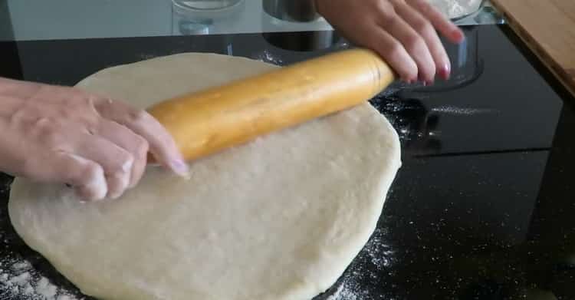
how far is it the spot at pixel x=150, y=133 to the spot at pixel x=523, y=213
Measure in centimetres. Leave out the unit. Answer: 40
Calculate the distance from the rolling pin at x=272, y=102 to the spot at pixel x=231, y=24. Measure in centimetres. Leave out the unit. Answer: 35
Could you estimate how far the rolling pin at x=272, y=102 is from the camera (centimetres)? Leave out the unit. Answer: 98
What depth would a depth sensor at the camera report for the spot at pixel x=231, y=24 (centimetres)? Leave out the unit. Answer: 130
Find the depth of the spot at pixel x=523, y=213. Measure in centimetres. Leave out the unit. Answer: 101
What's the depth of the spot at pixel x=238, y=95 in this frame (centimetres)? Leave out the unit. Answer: 97
